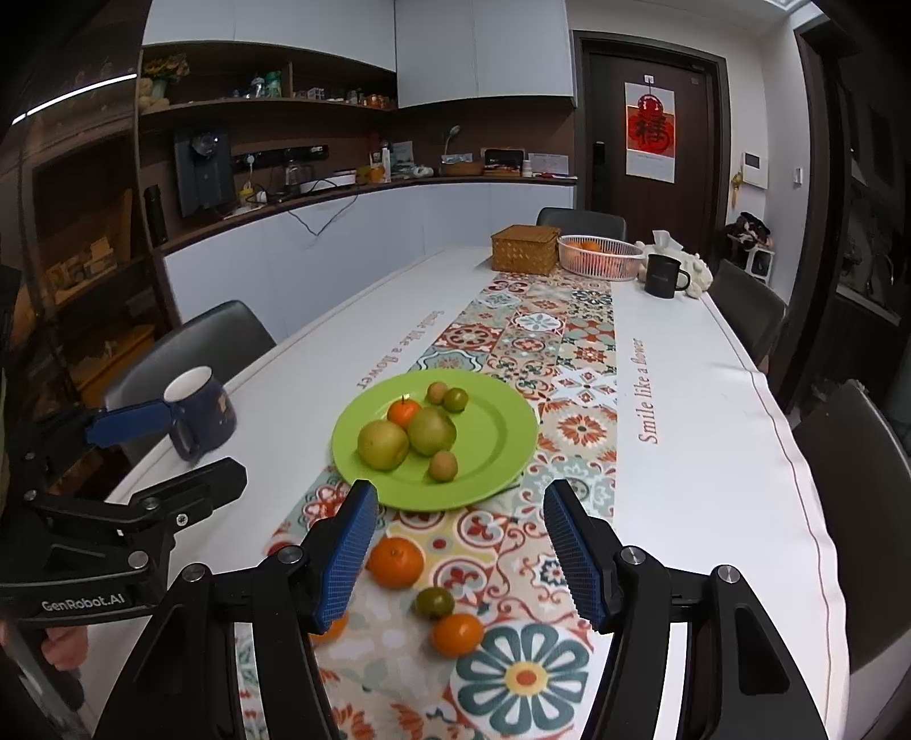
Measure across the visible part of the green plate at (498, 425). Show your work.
Physical size ~ 21.7 cm
Edges: (332, 440), (536, 440)
Size in pixels = 536 - 332 = 204 px
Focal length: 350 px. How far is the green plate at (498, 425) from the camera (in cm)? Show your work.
Depth = focal length * physical size / size in pixels = 350 * 21.7 / 204 = 37.2 cm
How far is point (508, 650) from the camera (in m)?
0.199
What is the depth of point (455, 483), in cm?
31.8
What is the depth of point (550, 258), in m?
0.877
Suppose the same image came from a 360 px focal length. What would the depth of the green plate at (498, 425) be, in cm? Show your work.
Depth = focal length * physical size / size in pixels = 360 * 21.7 / 204 = 38.3 cm
